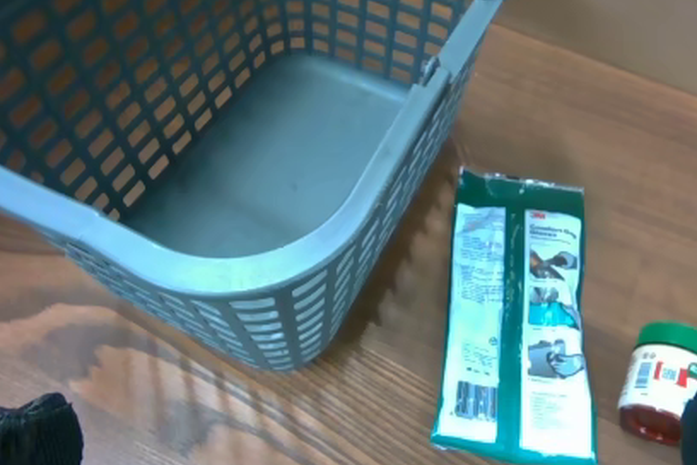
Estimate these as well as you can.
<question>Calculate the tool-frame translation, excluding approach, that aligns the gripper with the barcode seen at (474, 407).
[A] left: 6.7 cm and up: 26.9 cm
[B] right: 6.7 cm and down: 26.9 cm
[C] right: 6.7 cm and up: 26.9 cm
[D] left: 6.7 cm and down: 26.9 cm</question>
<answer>B</answer>
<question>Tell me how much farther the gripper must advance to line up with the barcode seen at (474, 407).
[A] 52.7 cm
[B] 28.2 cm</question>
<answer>B</answer>
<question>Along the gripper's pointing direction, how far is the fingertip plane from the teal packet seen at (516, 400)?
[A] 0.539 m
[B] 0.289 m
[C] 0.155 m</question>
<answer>B</answer>
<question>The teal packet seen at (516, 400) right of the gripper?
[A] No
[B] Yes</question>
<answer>B</answer>
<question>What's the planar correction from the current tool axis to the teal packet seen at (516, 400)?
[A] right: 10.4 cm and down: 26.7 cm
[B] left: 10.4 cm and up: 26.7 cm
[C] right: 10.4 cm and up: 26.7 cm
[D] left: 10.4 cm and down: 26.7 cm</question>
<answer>A</answer>
